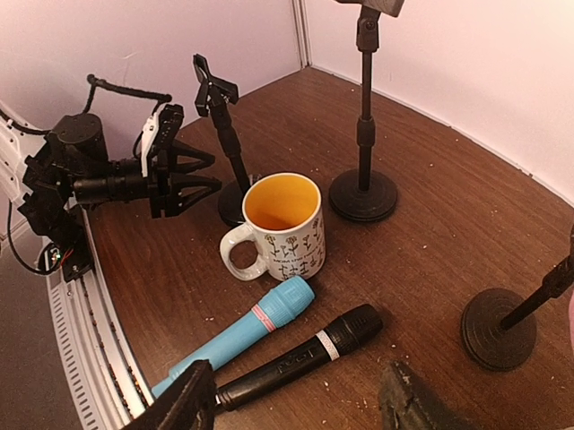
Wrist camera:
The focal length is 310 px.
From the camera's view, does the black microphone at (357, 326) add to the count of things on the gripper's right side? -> yes
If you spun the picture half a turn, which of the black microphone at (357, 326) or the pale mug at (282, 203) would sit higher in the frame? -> the black microphone
